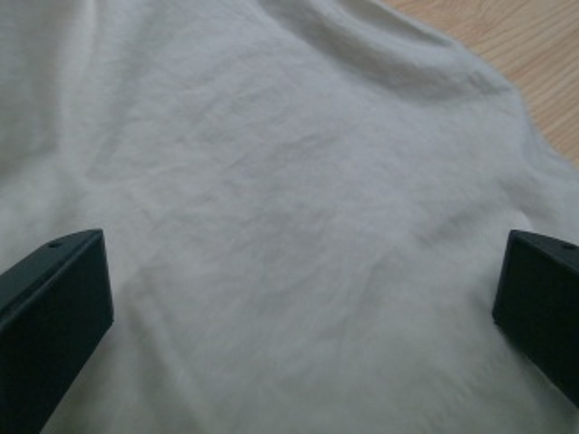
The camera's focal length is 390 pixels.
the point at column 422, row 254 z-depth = 132 millimeters
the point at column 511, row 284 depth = 93 millimeters
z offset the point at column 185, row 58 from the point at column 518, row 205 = 29 millimeters
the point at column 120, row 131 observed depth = 146 millimeters
